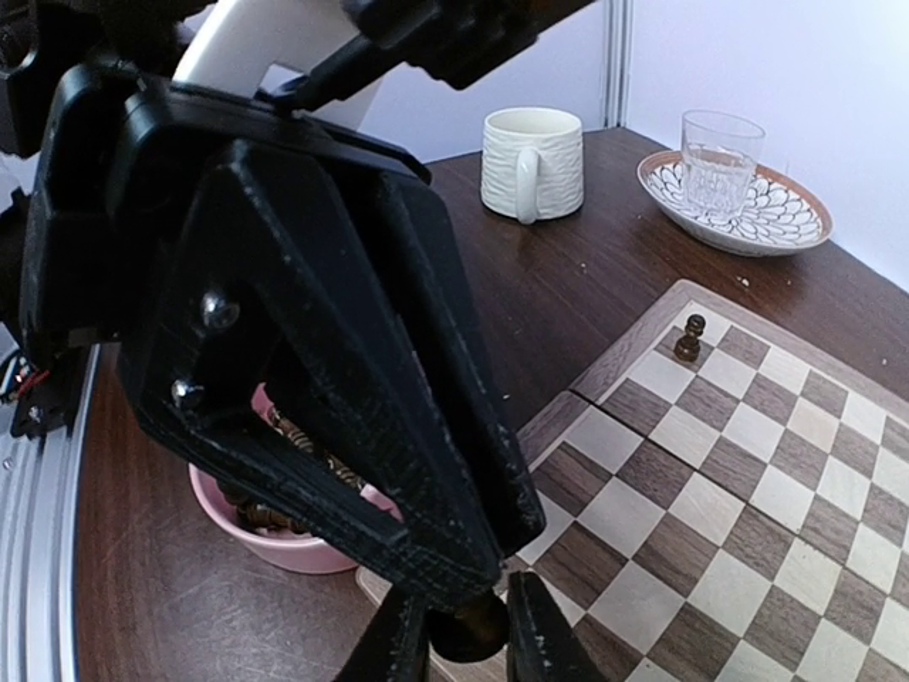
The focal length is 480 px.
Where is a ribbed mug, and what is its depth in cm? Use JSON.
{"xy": [533, 164], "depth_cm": 37.8}
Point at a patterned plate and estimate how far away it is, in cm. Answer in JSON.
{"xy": [774, 213], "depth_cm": 42.3}
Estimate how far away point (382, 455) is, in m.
0.071
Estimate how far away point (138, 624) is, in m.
0.179
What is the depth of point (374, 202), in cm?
9.1
